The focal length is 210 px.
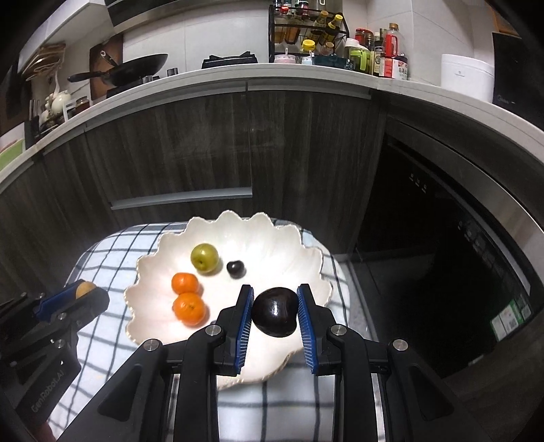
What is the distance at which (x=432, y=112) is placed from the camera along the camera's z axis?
29.3cm

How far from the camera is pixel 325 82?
44.9cm

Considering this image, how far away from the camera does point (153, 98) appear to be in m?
0.43

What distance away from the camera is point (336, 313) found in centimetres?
28.7

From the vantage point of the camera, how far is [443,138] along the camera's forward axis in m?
0.29

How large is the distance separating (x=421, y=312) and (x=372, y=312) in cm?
29.0

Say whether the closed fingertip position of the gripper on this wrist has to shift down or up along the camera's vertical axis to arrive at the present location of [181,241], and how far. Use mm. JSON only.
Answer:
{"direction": "up", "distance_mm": 26}

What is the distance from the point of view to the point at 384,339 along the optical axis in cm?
57.7

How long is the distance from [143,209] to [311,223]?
64.1 cm

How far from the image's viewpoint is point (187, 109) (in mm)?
478

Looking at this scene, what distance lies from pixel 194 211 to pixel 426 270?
2.409 feet

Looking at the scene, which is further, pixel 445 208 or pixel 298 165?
pixel 298 165

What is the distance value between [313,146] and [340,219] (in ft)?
1.02

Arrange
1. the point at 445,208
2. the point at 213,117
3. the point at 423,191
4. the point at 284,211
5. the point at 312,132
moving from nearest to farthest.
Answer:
the point at 445,208, the point at 423,191, the point at 213,117, the point at 312,132, the point at 284,211

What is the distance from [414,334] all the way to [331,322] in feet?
1.77

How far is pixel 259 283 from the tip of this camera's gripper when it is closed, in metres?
0.20

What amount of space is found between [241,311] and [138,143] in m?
0.68

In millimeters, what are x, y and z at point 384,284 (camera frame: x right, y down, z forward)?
(359, 163, 609)

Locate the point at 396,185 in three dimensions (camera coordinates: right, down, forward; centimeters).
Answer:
(33.4, -13.7, 49.6)

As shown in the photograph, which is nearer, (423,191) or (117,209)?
(423,191)

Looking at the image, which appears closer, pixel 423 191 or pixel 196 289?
pixel 196 289

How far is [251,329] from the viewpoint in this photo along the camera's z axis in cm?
26.8

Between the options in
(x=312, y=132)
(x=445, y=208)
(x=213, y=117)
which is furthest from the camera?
(x=312, y=132)

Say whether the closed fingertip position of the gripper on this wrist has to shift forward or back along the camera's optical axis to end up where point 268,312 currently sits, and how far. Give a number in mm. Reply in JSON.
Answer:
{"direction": "back", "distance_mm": 24}

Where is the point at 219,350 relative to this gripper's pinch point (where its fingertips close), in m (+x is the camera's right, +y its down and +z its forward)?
(-0.021, 0.006, -0.062)

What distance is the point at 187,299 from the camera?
0.846 feet

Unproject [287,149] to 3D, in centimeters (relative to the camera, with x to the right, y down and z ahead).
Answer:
(4.0, -25.2, 58.6)
